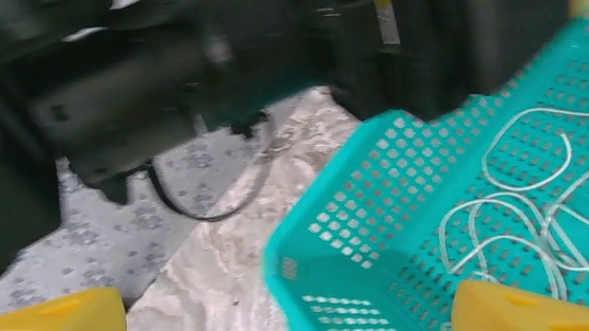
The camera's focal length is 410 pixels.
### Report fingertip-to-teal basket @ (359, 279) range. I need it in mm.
approx. 273 mm

